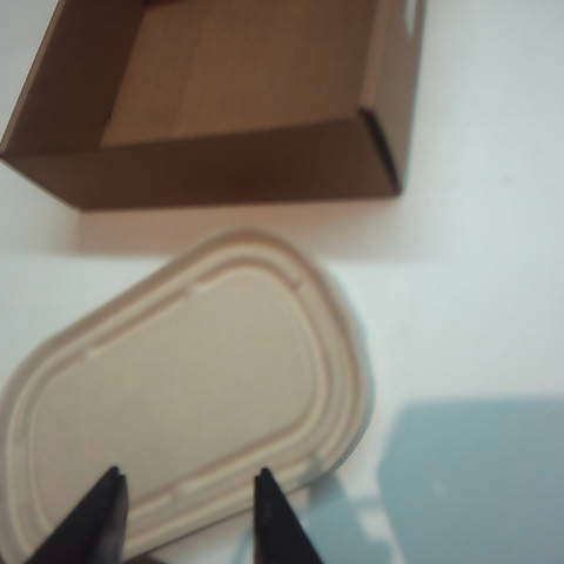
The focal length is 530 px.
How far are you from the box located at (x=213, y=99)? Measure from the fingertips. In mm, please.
It measures 269mm.

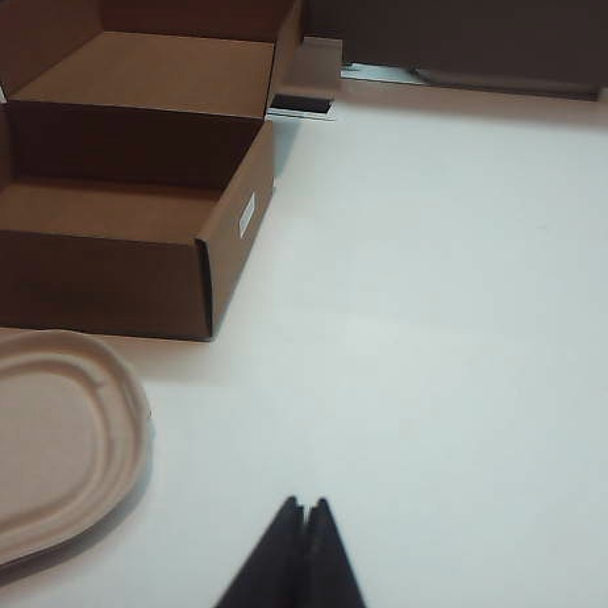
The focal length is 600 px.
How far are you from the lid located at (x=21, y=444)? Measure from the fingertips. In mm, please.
It measures 219mm.

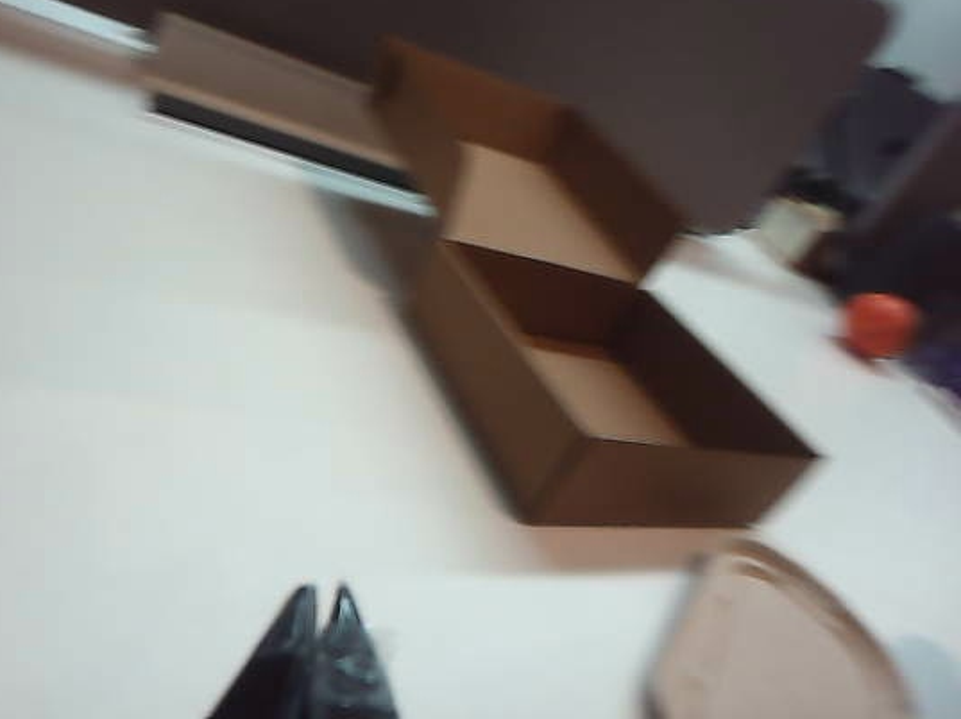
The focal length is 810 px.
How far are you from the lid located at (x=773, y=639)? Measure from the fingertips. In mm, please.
It measures 419mm.

